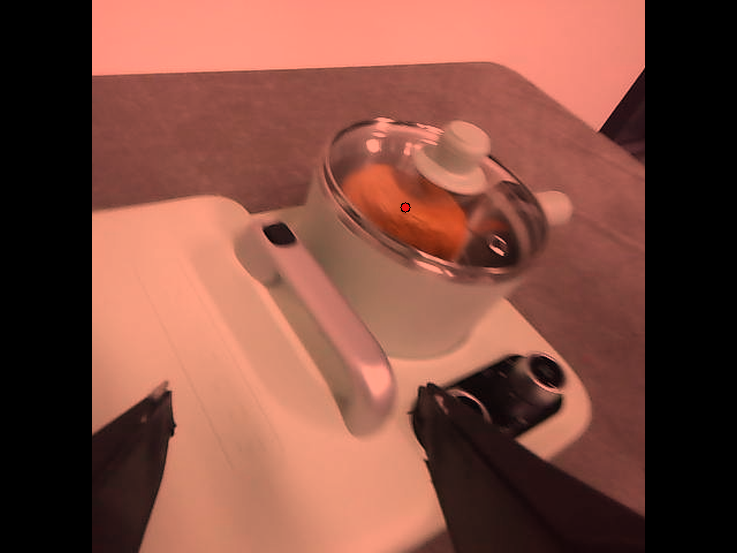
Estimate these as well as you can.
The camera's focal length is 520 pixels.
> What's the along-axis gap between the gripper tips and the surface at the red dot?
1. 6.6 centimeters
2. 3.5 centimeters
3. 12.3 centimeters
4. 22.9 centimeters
4
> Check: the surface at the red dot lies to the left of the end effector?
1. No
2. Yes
1
